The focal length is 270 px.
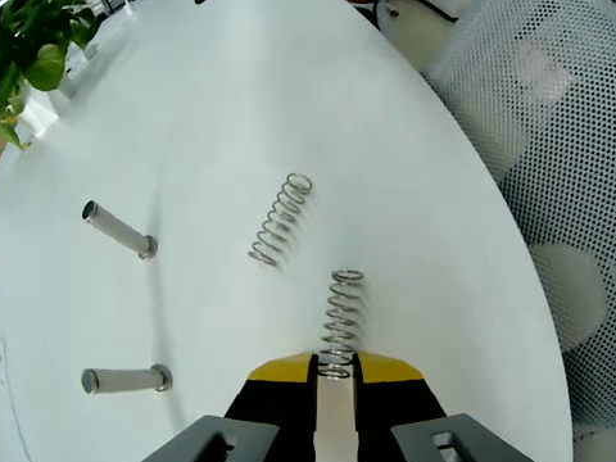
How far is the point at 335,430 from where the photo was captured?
0.345 ft

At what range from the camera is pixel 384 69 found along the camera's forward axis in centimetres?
20.1

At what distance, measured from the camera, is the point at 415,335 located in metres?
0.119

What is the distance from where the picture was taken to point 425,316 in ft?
0.399

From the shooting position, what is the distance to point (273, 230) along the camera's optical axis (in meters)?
0.152

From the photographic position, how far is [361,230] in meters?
0.145

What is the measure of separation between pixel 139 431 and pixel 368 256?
183 mm

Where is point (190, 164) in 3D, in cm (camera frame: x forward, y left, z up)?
(18.3, 8.7, 4.9)

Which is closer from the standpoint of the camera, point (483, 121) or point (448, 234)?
point (448, 234)

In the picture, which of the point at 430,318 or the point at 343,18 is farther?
the point at 343,18

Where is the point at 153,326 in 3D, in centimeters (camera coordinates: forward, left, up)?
(13.9, 9.5, -5.7)

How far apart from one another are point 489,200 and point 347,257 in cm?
9.7

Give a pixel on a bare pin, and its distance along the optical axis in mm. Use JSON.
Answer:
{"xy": [118, 229], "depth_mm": 128}

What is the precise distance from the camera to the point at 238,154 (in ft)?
0.589

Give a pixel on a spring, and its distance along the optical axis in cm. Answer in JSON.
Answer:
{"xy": [343, 309], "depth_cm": 12.9}

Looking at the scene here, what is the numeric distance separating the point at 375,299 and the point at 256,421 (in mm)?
86

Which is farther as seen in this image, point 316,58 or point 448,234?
point 316,58

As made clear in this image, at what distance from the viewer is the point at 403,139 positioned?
0.166m

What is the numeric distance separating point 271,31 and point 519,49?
26.4cm
